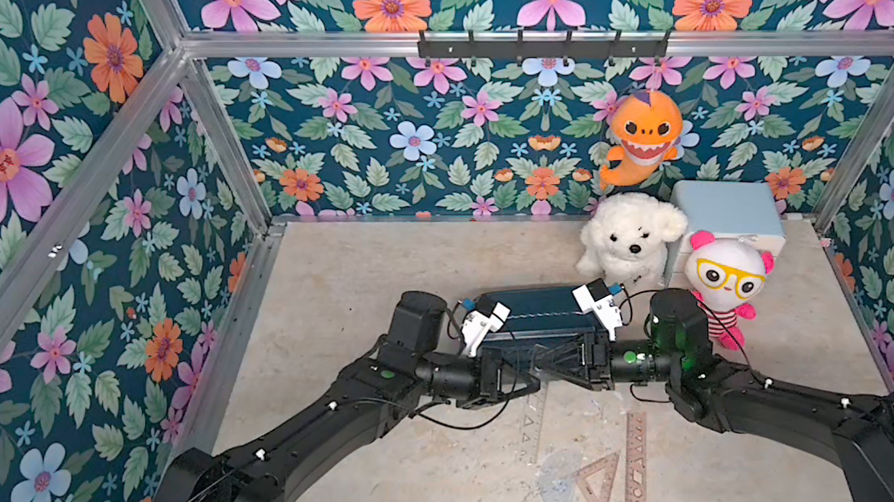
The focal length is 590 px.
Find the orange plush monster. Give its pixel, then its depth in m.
(647, 126), 0.987 m
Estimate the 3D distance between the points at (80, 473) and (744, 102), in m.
1.180
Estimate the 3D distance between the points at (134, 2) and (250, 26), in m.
0.157
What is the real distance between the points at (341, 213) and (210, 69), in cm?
37.3
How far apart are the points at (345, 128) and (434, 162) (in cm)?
17.8
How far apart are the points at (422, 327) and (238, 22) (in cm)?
62.4
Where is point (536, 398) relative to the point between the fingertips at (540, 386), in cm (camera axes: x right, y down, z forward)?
-0.5, 1.6, 0.0
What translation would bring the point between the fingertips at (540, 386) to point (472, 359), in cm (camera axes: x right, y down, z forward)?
-8.9, -4.2, -3.9
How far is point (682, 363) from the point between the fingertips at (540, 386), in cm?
19.2
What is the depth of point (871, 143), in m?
1.090
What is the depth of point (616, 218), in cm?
95.9
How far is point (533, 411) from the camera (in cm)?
78.1
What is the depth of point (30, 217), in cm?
69.3
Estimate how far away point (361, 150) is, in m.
1.136
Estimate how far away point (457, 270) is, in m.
1.146
